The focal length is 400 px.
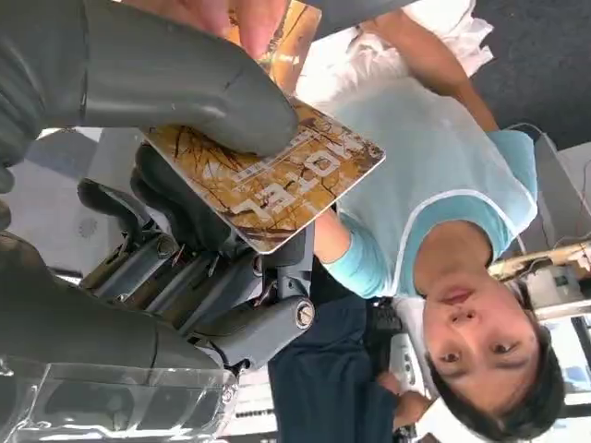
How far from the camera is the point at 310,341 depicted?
4.090 ft

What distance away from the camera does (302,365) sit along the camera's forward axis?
1.214m

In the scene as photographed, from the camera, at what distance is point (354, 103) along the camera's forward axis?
850 millimetres

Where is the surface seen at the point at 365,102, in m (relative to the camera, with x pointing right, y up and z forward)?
(0.144, 0.247, 0.836)

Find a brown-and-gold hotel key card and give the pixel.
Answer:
(279, 181)

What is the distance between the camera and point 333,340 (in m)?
1.246

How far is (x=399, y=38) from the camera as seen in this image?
2.578 feet

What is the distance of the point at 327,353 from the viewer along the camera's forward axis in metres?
1.233

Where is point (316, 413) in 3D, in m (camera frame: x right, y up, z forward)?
(0.061, -0.574, 1.183)

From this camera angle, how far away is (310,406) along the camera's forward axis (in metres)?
1.189

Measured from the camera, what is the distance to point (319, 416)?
1181 mm
